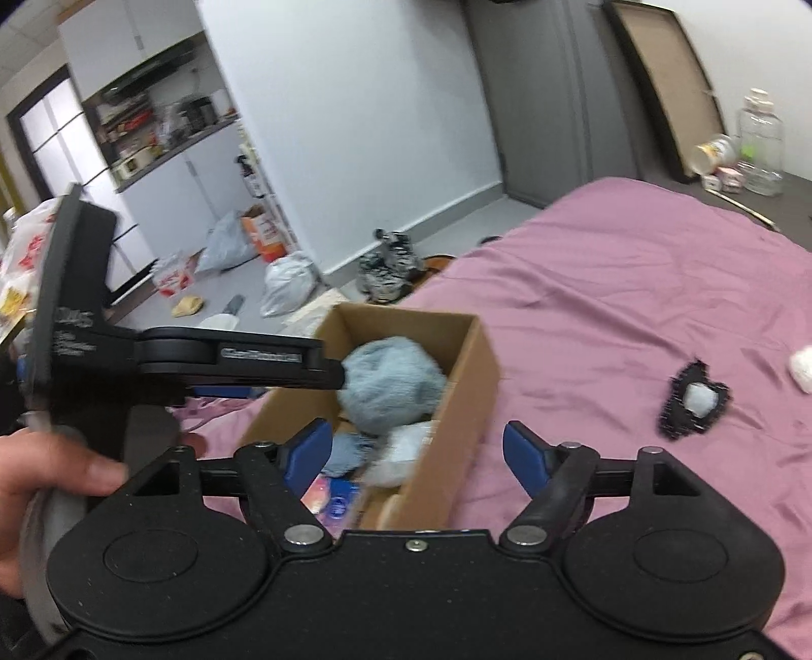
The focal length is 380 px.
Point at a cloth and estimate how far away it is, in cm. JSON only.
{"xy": [393, 386], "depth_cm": 30.2}
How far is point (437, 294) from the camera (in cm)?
46.6
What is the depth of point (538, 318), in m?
0.40
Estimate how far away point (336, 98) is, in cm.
111.1
